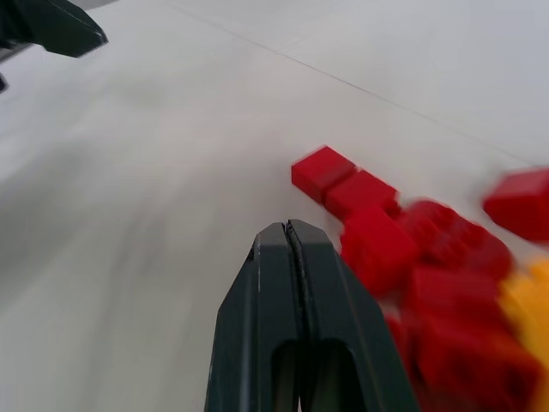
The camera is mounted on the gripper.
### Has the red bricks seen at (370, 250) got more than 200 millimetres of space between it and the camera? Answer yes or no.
No

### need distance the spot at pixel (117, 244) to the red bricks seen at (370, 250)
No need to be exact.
152 millimetres

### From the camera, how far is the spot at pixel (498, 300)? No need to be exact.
130 millimetres

